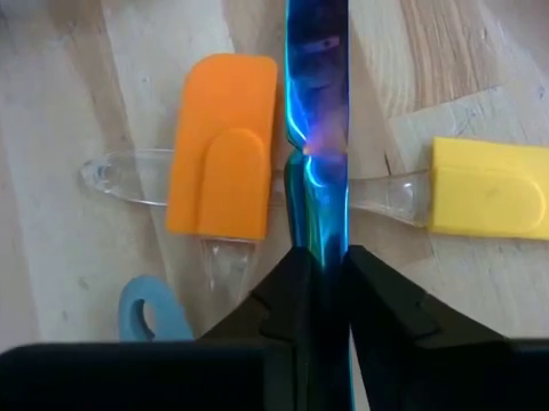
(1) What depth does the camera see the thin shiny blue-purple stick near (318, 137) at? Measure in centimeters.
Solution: The camera is 10.3 centimeters from the thin shiny blue-purple stick near (318, 137).
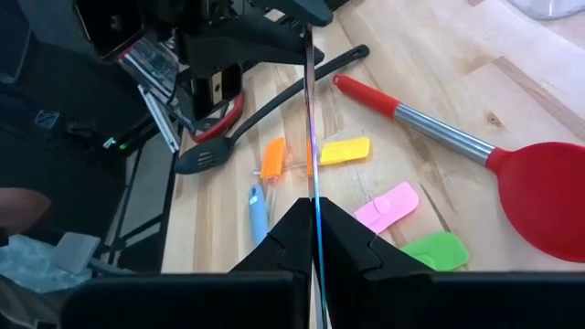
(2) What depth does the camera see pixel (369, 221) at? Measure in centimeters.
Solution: The camera is 28.4 centimeters from pixel (369, 221).
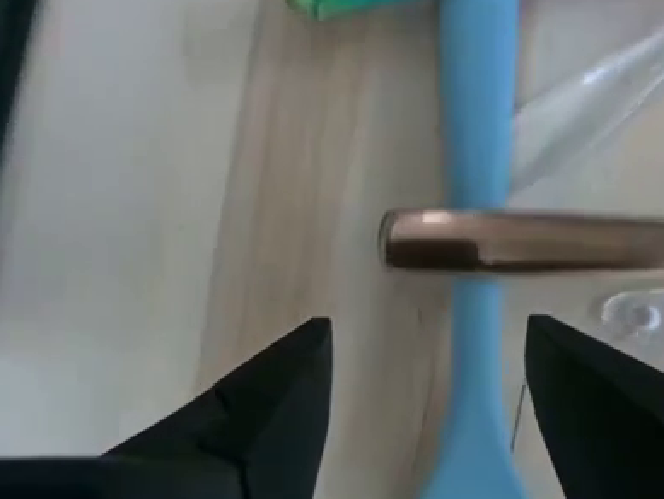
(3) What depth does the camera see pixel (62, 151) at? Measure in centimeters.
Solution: The camera is 16.3 centimeters from pixel (62, 151).
